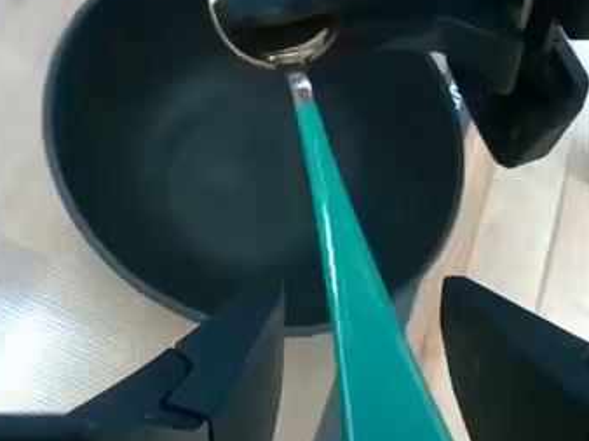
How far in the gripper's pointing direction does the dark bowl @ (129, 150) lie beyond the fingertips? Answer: 12.6 centimeters
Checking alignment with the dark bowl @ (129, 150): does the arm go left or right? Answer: Left
